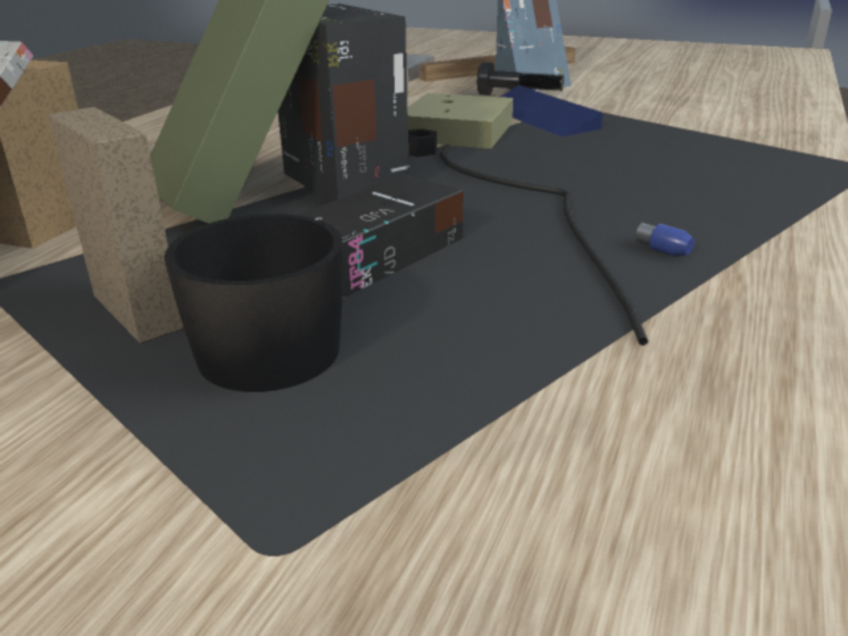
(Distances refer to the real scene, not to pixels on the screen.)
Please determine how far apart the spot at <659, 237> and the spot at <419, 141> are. 27.4 cm
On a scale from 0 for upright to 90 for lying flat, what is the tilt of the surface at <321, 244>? 3°
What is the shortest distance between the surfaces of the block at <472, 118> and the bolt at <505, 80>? 10.2 cm
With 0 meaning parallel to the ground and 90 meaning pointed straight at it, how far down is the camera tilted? 29°
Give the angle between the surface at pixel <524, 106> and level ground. 19°
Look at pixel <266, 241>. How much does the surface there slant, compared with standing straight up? 4°
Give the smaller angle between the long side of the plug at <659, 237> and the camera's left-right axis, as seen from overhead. 44°
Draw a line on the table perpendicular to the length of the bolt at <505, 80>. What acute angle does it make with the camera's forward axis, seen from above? 18°
